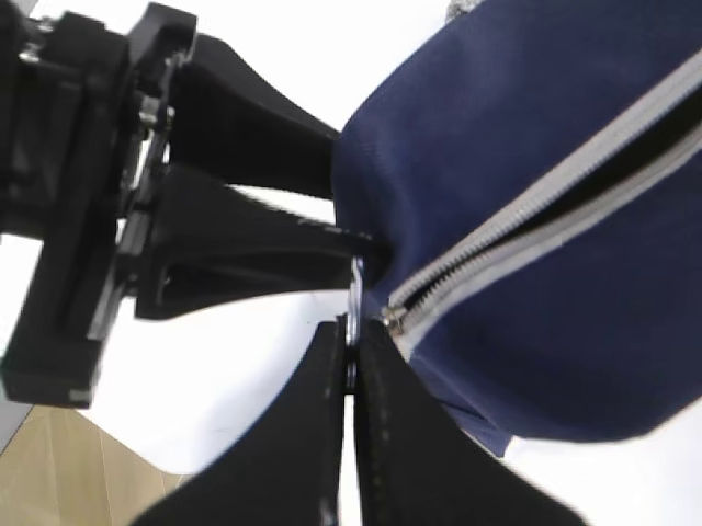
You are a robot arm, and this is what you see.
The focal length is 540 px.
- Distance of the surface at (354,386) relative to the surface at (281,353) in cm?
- 30 cm.
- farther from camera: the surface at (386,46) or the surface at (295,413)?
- The surface at (386,46).
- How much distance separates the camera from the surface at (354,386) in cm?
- 10 cm.
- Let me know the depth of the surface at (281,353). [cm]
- 39 cm.
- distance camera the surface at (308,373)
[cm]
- 9 cm.
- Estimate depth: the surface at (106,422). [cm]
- 42 cm.
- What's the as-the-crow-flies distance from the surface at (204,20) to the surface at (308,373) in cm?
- 49 cm.
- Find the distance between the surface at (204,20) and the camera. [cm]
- 50 cm.
